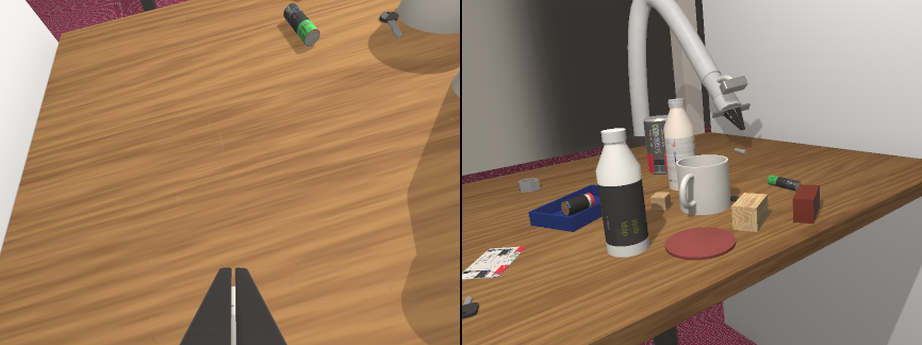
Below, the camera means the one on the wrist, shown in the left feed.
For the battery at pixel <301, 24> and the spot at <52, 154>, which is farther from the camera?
battery at pixel <301, 24>

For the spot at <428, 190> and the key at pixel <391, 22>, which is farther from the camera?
key at pixel <391, 22>

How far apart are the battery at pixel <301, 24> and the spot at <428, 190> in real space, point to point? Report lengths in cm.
21.2

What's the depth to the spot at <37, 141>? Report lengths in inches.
9.0

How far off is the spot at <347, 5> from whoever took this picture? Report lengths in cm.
28.7

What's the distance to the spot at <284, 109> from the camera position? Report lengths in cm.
21.0

